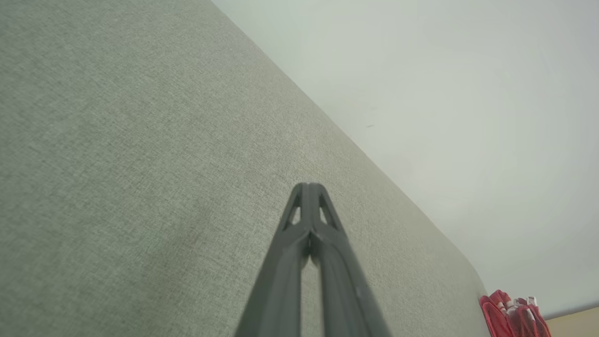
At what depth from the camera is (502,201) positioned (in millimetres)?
751

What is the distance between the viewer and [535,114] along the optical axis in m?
0.598

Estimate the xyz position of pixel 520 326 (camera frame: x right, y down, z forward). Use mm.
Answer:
(409, 290, 434)

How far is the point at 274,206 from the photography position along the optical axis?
0.216m

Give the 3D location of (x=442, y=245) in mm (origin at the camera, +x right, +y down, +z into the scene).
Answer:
(285, 153, 496)

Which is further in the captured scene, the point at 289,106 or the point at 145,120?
the point at 289,106

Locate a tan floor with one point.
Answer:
(595, 331)

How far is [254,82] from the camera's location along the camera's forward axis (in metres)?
0.311

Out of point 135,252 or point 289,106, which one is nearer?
point 135,252

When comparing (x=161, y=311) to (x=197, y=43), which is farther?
(x=197, y=43)

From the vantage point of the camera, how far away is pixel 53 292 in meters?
0.104

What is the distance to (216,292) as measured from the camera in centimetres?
15.1

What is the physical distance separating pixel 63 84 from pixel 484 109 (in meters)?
0.749

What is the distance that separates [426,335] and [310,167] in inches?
9.20

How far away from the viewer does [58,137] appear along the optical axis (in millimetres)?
136

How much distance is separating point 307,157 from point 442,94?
1.557 feet

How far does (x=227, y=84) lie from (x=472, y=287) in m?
0.585

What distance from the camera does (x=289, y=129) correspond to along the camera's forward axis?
0.305 m
